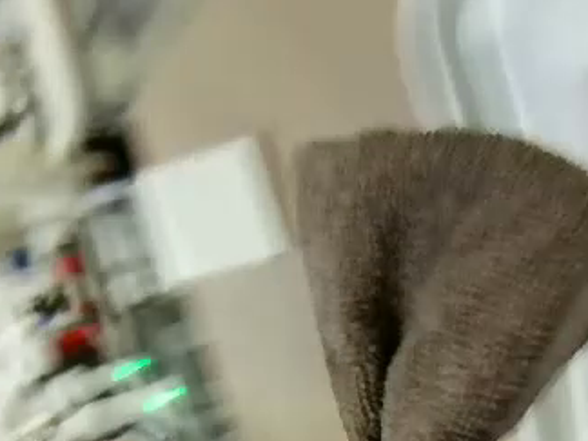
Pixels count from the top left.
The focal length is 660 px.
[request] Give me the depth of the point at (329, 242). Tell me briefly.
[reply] About 0.126 m from the camera.
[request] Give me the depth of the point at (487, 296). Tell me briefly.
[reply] About 0.105 m from the camera.
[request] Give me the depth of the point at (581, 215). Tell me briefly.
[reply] About 0.102 m from the camera.
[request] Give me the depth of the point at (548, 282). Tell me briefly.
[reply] About 0.101 m from the camera.
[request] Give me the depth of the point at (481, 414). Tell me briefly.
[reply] About 0.103 m from the camera.
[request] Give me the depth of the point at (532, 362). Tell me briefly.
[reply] About 0.101 m from the camera.
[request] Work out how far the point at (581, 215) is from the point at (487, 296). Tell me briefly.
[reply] 0.021 m or so.
